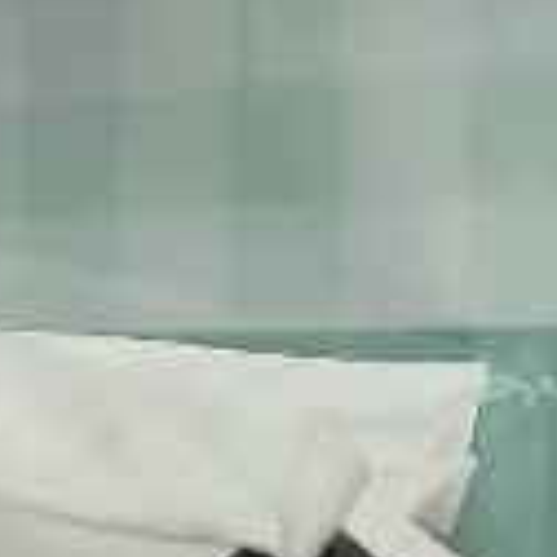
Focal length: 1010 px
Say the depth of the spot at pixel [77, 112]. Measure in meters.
0.374 meters
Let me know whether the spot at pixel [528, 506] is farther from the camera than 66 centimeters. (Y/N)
N
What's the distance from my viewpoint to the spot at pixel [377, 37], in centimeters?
34.3 centimeters
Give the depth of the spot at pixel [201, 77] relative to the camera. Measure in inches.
14.2 inches
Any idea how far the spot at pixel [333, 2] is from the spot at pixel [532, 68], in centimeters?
7.1 centimeters
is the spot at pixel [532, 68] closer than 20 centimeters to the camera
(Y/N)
N
